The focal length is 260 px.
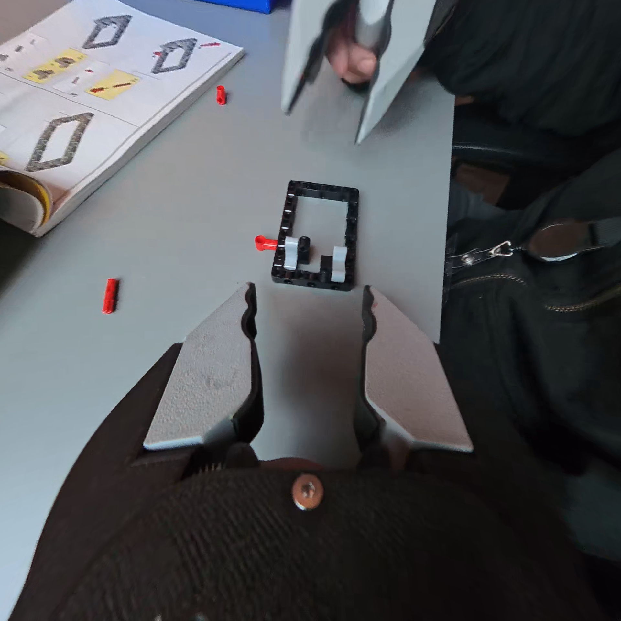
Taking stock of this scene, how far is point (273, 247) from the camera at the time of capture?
7.25 inches

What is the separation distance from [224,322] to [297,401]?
75 mm

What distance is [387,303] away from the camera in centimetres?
11.3

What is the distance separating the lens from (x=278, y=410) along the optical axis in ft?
0.49

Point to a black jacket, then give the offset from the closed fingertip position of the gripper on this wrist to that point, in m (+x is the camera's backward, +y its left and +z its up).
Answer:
[537, 336], offset (-0.013, -0.144, -0.031)

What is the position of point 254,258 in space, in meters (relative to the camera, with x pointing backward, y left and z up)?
(-0.186, 0.040, 0.037)

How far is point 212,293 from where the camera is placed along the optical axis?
175 millimetres

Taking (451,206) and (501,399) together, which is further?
(451,206)

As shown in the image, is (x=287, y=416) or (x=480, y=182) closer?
(x=287, y=416)

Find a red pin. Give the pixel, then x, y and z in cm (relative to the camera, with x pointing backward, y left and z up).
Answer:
[265,242], at (-18.4, 3.2, 4.8)

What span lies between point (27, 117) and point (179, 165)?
0.13 m

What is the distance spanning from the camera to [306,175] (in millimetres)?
219

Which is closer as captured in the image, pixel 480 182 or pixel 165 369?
pixel 165 369

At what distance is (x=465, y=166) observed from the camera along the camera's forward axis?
4.155 ft

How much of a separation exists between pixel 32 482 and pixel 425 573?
18.7cm

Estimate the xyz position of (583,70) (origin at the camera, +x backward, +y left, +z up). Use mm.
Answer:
(-243, -255, 224)

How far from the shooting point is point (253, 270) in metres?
0.18

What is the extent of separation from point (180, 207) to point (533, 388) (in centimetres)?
27.5

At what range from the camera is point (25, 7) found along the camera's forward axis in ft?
0.94
